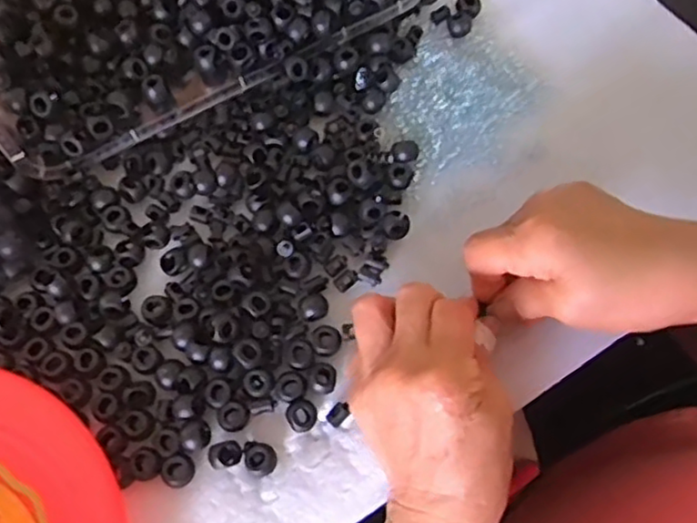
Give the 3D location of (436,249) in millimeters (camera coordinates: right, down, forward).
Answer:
(54, -8, 408)

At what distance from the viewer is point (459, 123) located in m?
0.43

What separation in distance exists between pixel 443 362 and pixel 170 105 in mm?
257

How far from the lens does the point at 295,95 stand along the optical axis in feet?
1.43

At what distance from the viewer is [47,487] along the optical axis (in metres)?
0.36

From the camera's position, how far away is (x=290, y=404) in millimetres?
374

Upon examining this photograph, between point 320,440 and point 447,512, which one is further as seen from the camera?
point 320,440

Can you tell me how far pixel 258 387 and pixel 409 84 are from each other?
219 millimetres

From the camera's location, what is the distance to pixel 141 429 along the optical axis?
0.37 metres

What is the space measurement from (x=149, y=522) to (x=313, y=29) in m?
0.32

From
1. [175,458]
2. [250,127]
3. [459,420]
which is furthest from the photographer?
[250,127]

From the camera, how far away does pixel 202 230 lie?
41.4cm

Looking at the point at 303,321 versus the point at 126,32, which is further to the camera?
the point at 126,32

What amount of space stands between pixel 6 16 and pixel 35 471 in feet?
0.92

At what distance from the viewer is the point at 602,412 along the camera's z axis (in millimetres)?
624

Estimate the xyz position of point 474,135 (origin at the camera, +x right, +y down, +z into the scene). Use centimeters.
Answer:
(8.2, -8.2, 42.9)

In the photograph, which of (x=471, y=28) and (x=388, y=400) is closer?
(x=388, y=400)

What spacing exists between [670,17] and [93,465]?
17.94 inches

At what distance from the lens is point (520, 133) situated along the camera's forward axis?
1.408 feet

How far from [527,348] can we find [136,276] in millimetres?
240

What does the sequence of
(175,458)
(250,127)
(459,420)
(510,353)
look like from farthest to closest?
(250,127) > (510,353) > (175,458) > (459,420)

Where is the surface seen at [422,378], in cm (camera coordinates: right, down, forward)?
(3.4, 5.4, 30.6)

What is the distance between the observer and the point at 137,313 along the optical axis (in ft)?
1.30
